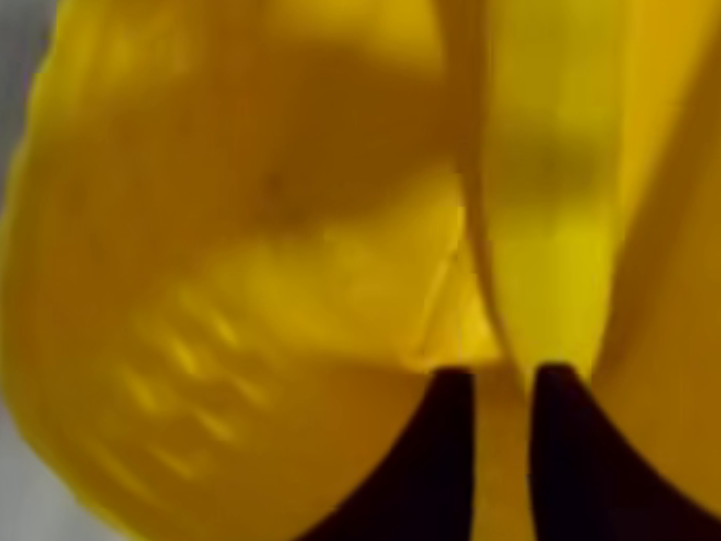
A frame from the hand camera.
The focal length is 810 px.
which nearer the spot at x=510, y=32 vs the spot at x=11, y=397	the spot at x=11, y=397
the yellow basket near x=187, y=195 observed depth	20.1 cm
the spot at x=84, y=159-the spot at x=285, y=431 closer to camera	the spot at x=84, y=159
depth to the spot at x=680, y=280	22.5 cm
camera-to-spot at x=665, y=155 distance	23.4 cm
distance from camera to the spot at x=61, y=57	14.6 cm
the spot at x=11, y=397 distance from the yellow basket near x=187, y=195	7.1 cm
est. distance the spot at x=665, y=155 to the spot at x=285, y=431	14.0 cm
